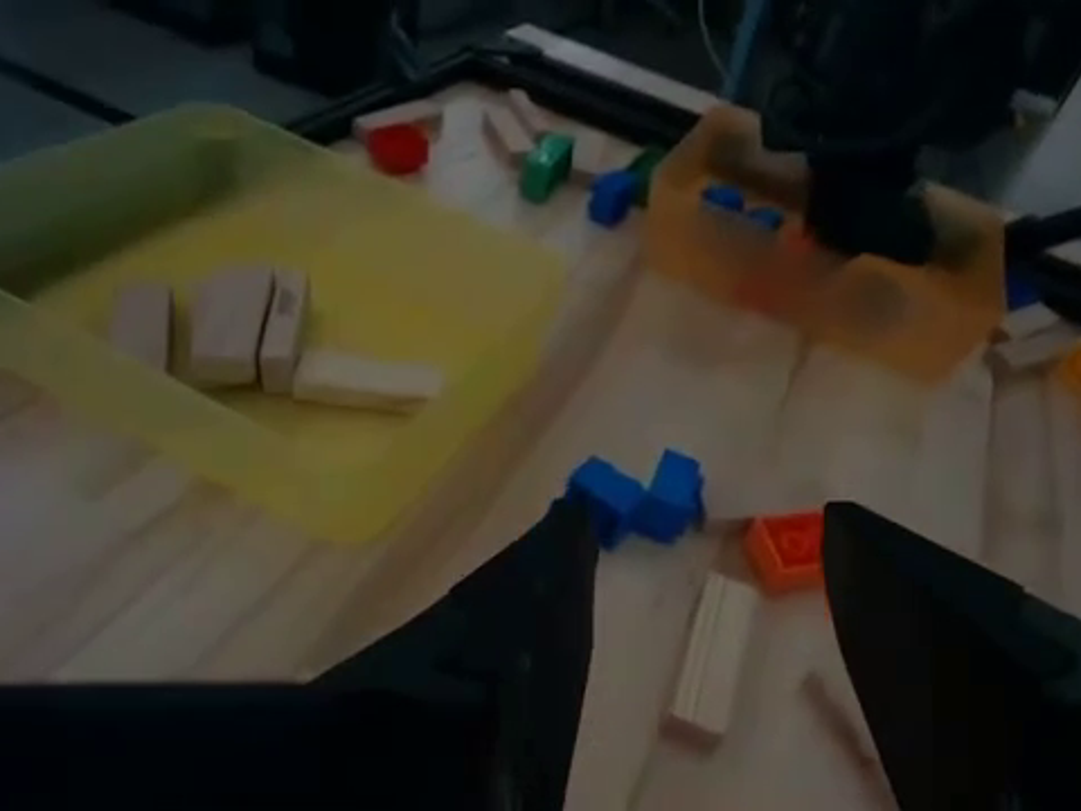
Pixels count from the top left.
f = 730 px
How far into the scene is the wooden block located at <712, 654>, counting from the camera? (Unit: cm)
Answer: 31.0
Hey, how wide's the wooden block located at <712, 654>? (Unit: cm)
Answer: 2.4
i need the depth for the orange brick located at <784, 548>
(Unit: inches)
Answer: 13.8
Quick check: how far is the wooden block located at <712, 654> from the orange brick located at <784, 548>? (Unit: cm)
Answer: 6.8
